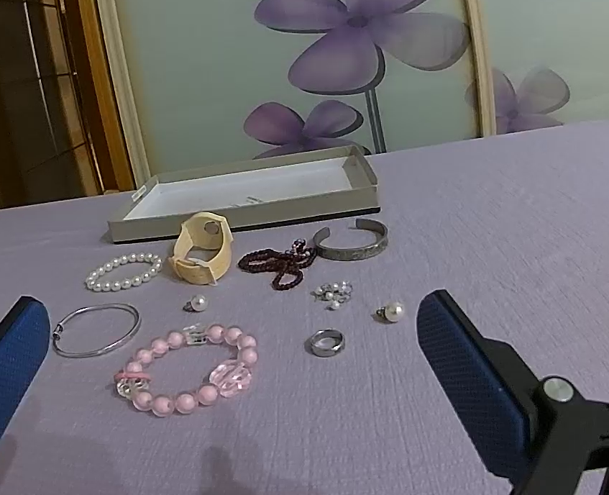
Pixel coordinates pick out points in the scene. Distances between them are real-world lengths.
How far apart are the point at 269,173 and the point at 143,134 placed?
490 millimetres

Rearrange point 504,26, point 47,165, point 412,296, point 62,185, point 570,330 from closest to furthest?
1. point 570,330
2. point 412,296
3. point 504,26
4. point 47,165
5. point 62,185

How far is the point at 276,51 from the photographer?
889mm

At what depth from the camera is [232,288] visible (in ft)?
1.167

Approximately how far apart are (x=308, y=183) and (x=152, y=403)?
1.293 feet

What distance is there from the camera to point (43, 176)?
2149mm

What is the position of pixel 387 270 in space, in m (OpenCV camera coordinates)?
(0.065, 0.019, 0.347)

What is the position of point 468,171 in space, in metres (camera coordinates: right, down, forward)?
(0.207, -0.087, 0.524)

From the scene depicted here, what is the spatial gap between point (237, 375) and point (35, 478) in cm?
13.0

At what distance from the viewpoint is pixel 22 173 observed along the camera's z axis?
6.245 ft

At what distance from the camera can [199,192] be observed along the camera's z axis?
59.5cm

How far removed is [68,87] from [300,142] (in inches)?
94.54

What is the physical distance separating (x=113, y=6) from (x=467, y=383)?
101.7 cm

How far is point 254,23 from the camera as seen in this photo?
0.860 m

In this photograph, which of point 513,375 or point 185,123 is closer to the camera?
point 513,375

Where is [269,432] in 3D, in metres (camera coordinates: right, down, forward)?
(-0.015, 0.096, 0.216)

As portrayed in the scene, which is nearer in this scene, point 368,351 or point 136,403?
point 136,403

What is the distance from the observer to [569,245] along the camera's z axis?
12.77 inches

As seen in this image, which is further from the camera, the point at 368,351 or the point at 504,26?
the point at 504,26

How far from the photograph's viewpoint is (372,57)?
2.963 ft

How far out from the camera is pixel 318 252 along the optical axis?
15.21 inches

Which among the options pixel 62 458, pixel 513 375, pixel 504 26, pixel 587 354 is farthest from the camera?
pixel 504 26

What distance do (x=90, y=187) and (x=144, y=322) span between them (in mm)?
2896
